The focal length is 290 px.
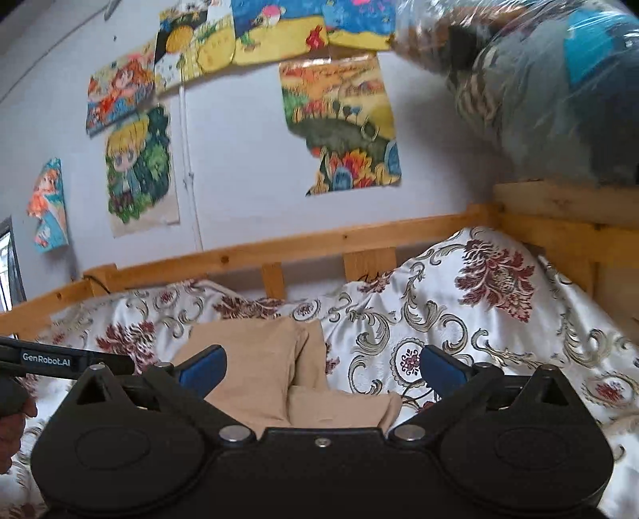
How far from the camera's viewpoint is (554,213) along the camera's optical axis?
41.1 centimetres

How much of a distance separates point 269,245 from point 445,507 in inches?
26.13

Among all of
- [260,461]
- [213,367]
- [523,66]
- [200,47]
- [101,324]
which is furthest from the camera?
[200,47]

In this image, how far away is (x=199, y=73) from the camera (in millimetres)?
624

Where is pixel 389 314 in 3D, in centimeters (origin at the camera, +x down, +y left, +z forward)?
(6.9, -11.1, 50.4)

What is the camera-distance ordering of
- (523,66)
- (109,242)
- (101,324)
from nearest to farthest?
(523,66), (101,324), (109,242)

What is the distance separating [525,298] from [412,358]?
0.207 meters

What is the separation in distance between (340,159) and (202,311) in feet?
1.587

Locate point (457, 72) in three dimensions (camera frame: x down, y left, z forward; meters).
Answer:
(-0.402, -0.262, 0.445)

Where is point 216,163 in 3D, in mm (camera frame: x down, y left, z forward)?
(-292, 283, 701)

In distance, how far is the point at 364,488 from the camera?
4.1cm

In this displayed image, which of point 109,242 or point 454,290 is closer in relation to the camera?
point 454,290

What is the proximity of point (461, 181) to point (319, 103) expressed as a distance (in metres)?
0.408

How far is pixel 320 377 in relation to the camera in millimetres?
416

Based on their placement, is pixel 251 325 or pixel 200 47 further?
pixel 200 47

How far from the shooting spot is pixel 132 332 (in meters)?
0.523

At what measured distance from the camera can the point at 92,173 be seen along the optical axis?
0.705 meters

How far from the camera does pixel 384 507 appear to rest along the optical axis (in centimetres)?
3.6

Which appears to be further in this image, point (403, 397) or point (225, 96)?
point (225, 96)

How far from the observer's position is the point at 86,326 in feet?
1.555

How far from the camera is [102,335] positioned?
46.9 cm

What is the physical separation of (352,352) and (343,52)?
2.364 ft

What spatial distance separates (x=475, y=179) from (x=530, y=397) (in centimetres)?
75.2
